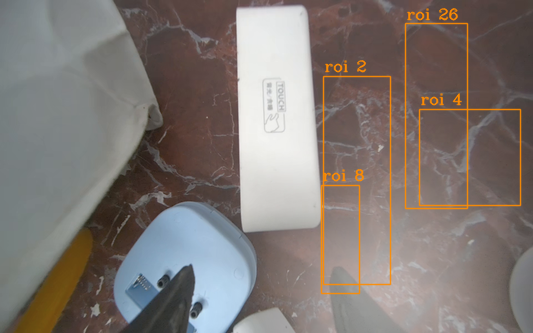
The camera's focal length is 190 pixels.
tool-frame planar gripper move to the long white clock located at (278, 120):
Right: 0.4 inches, then up: 2.4 inches
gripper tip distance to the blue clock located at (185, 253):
2.7 inches
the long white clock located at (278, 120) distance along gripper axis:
1.9 inches
